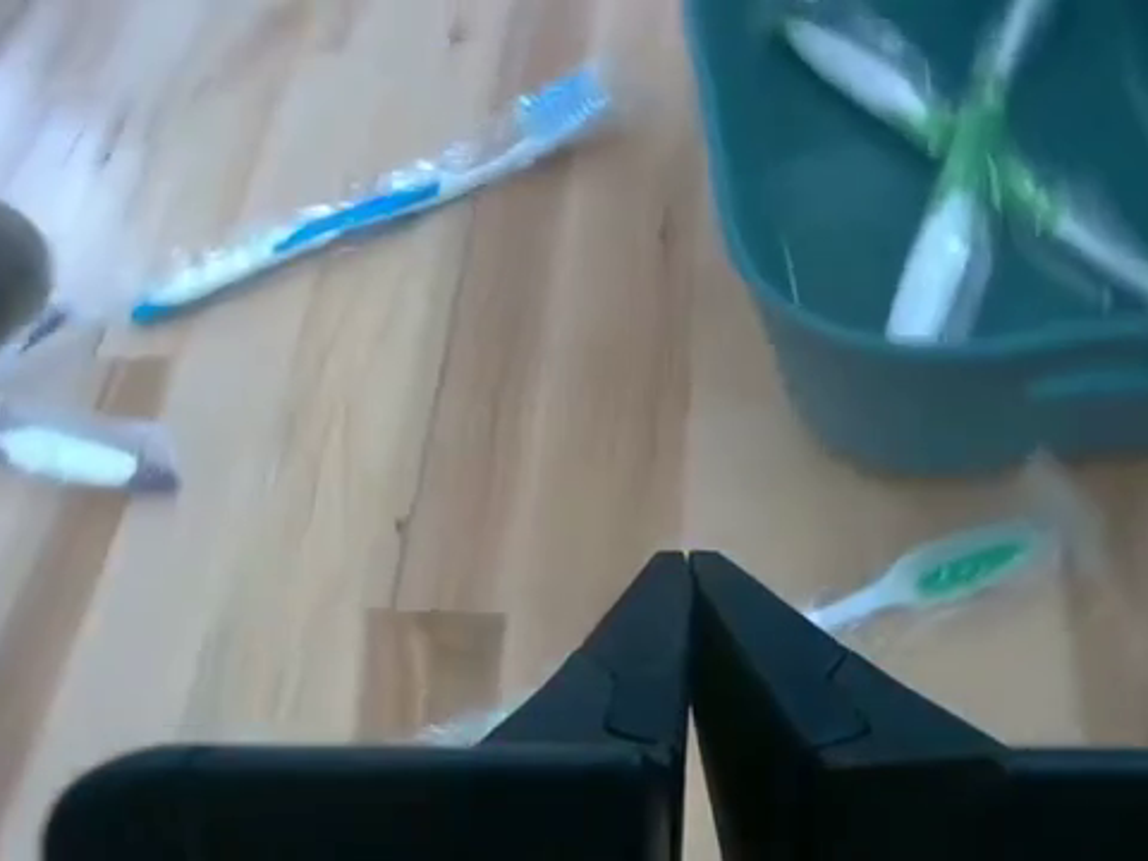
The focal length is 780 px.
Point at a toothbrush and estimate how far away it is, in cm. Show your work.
Location: (556, 115)
Edges: (143, 324), (606, 90)
Size in the image = √((606 − 143)² + (324 − 90)²) = 519 px
Actual size ≈ 18.4 cm
Distance = focal length × actual size ÷ size in the image = 780 × 18.4 ÷ 519 = 27.7 cm
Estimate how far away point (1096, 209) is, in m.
0.209
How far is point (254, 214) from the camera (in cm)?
28.8
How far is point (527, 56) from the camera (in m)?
0.295
